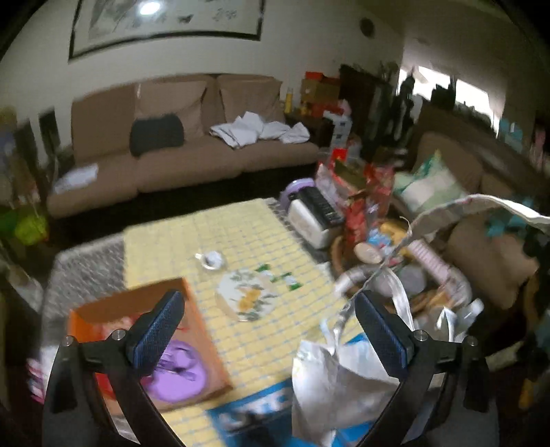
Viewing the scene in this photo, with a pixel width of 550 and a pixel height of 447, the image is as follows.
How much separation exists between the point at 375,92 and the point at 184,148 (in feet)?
7.71

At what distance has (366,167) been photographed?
70.1 cm

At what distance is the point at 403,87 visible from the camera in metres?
2.21

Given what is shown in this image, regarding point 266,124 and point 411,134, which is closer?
point 266,124

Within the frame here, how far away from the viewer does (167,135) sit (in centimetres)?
125.1

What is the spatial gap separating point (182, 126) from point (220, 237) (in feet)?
3.64

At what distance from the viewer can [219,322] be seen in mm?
455

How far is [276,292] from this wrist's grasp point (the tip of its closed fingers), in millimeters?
430

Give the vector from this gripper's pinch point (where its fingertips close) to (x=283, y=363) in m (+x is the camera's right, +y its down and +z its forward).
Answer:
(0.028, 0.255, 0.263)

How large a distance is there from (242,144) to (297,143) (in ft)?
1.38

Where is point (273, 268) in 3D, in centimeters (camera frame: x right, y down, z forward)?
(0.9, 11.2, 60.3)

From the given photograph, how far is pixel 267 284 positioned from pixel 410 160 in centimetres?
173.4

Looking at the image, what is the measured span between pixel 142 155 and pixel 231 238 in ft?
3.39

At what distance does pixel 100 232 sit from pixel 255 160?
3.656ft

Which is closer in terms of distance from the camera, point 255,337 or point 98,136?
point 255,337

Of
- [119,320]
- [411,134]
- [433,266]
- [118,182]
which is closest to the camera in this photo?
[119,320]

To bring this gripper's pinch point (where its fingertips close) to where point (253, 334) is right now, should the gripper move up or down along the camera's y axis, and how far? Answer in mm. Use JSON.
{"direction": "down", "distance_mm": 205}

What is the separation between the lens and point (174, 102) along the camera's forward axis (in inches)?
48.91

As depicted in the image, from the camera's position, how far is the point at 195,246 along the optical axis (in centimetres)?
63.5

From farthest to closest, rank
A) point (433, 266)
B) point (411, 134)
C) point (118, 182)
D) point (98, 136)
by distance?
point (411, 134)
point (98, 136)
point (118, 182)
point (433, 266)

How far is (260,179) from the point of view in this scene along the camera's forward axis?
1.41 metres

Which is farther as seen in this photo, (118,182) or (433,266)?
(118,182)

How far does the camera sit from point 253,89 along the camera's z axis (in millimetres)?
1511

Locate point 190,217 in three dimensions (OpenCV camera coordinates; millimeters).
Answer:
(-295, -45, 740)

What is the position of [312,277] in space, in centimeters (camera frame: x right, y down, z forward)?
(12.0, 13.8, 58.7)

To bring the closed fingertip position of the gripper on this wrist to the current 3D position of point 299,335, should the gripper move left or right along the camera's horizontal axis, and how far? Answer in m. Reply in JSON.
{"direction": "right", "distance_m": 0.068}

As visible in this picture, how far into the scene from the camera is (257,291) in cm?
52.9
